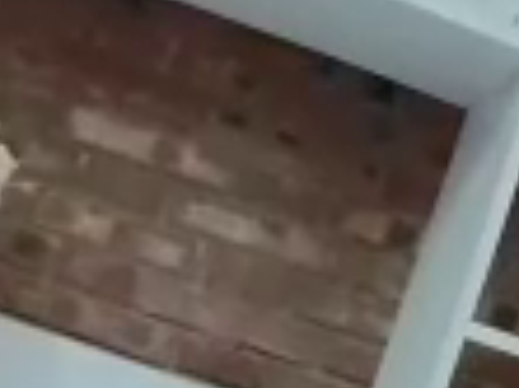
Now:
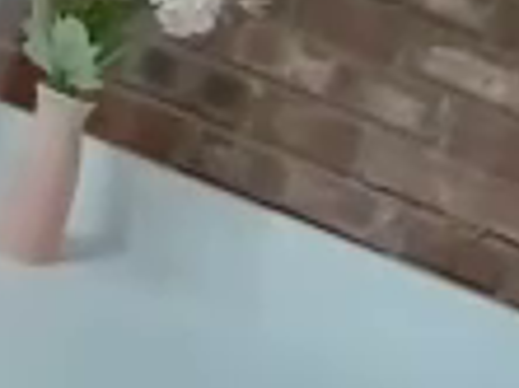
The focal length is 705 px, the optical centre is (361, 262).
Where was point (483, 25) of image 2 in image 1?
[226, 185]
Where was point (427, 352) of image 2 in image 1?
out of view
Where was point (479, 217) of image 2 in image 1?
[233, 333]
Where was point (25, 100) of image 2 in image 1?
out of view
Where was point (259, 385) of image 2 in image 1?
out of view
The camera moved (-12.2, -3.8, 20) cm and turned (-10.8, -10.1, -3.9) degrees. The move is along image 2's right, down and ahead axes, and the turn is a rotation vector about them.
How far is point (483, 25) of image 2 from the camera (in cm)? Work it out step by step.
In image 1: (226, 185)
Lens distortion: too large to triangulate
Depth ≈ 66.7 cm
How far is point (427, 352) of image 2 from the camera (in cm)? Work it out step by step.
In image 1: out of view, so can't triangulate
Depth ≈ 65.1 cm
